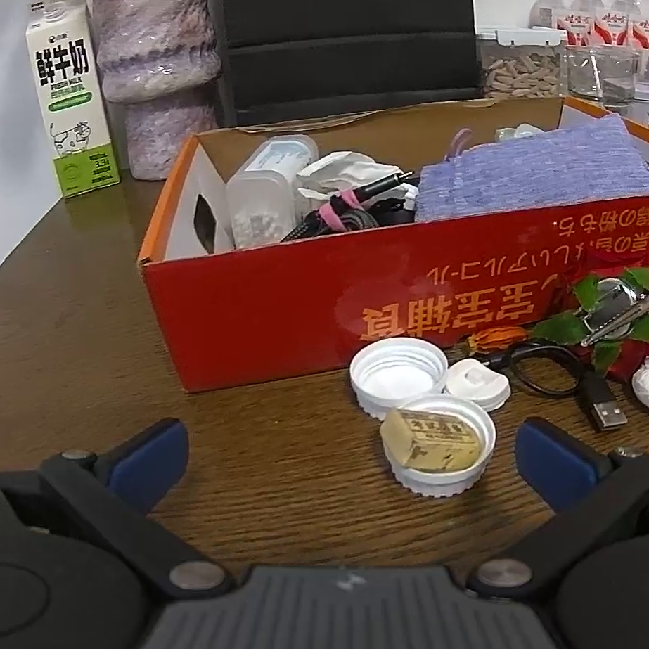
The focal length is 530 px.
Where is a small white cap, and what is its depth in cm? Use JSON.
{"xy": [477, 383], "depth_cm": 21.6}
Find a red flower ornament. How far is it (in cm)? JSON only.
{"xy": [618, 315], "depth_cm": 20.4}
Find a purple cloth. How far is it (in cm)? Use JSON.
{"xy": [541, 174], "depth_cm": 27.6}
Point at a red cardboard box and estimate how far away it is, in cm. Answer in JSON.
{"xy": [287, 315], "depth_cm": 22.1}
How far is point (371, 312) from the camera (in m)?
0.228
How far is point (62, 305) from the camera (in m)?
0.325
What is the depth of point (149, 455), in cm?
12.0
